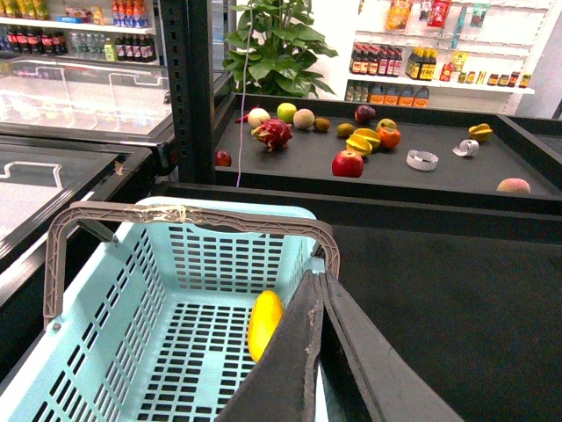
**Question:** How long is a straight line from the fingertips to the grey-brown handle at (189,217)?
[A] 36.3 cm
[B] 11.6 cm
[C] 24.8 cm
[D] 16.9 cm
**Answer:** [C] 24.8 cm

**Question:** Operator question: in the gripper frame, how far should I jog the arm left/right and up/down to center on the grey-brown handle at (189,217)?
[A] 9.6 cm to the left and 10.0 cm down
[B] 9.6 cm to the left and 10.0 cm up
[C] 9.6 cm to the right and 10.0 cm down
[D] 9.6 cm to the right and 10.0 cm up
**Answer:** [A] 9.6 cm to the left and 10.0 cm down

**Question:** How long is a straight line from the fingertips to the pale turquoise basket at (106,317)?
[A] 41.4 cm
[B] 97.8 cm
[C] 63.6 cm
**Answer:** [A] 41.4 cm

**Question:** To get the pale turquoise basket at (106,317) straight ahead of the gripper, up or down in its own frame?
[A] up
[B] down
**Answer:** [B] down

